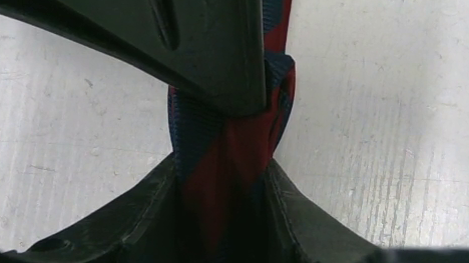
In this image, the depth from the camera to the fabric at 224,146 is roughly 12cm.
